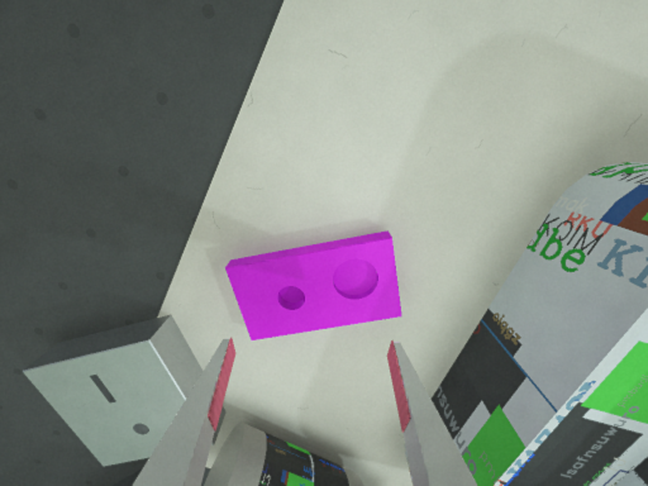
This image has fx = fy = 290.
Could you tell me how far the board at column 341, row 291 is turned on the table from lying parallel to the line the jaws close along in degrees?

14°.

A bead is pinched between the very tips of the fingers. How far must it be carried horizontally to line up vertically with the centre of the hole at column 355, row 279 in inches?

1 inch.

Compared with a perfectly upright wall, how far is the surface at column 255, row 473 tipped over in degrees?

16°.

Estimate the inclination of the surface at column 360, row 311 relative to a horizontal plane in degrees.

0°.

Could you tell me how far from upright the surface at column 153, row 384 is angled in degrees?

90°.

